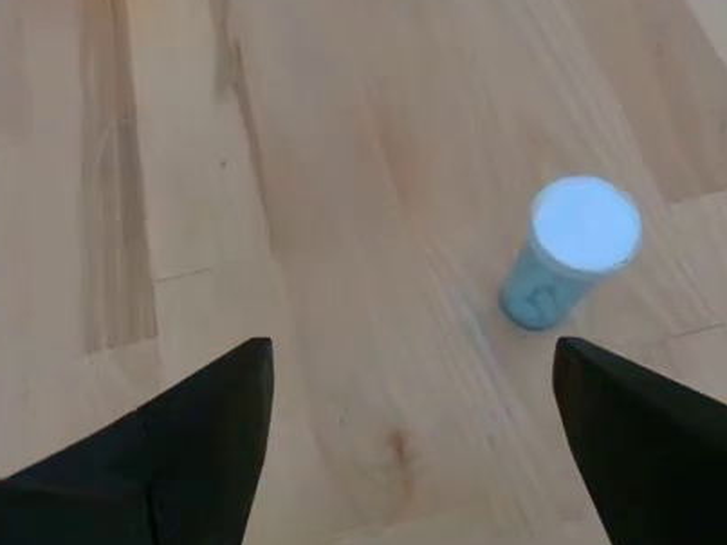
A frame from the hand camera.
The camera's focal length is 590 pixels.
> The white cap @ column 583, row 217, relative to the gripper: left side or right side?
right
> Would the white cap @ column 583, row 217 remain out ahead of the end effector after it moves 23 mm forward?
yes
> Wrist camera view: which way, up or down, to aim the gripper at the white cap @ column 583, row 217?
up
